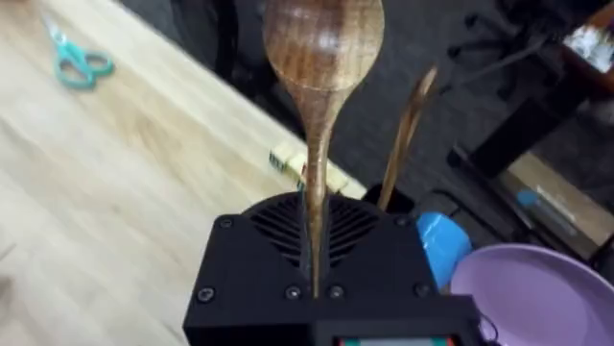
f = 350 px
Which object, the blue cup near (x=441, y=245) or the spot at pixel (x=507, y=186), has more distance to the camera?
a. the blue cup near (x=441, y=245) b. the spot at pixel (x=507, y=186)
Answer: b.
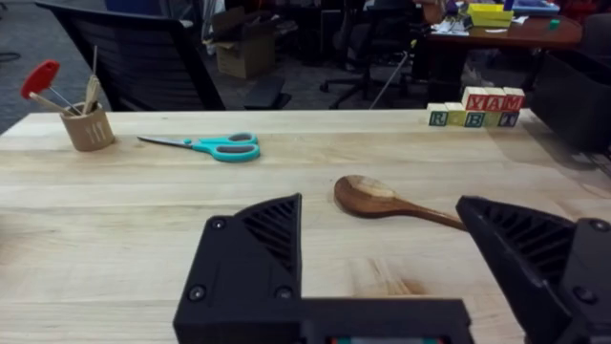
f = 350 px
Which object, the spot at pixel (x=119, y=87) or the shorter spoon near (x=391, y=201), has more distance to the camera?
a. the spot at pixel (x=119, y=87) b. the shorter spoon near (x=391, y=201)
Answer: a.
